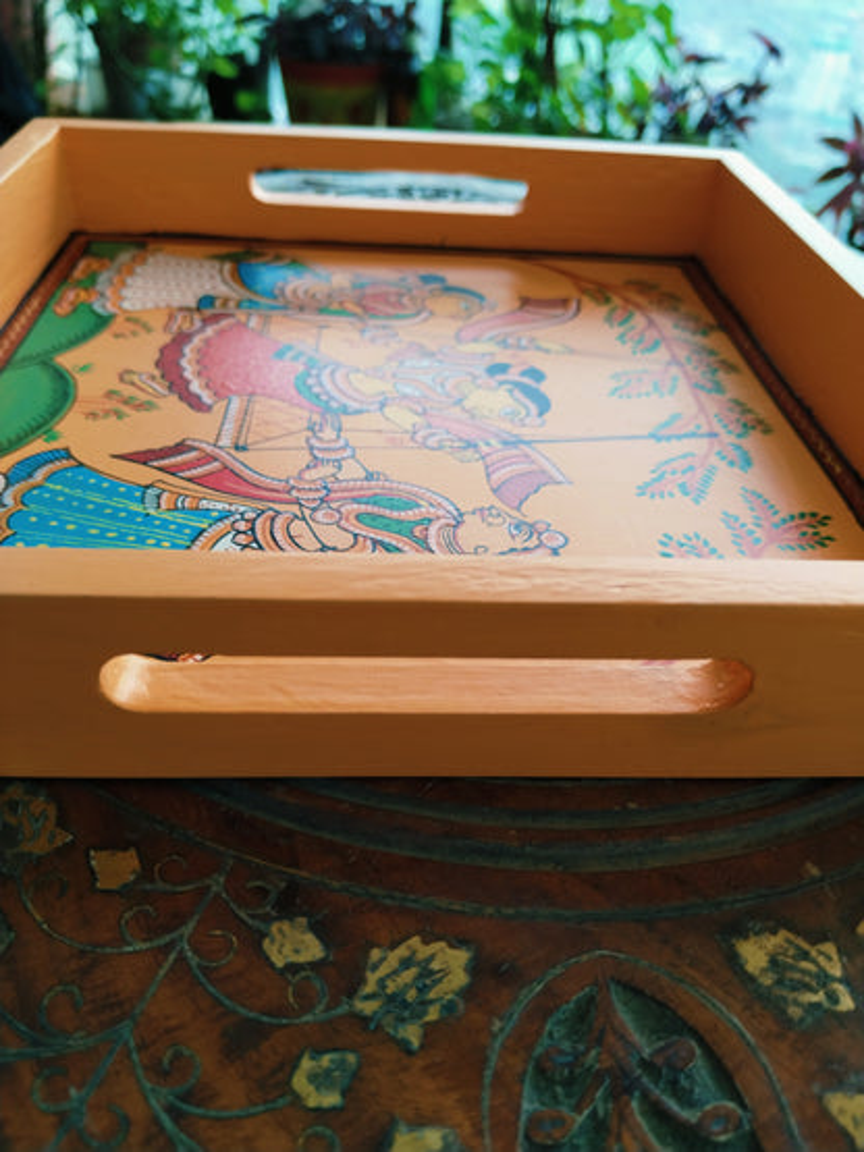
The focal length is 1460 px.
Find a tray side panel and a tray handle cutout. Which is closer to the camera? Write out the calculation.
Tray side panel: at (231, 160), depth ≈ 48.3 cm
Tray handle cutout: at (424, 686), depth ≈ 30.6 cm
Depths: 30.6 < 48.3
Closer to the camera: tray handle cutout
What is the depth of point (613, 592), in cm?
27.8
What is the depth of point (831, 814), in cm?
31.2
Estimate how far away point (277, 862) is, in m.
0.296
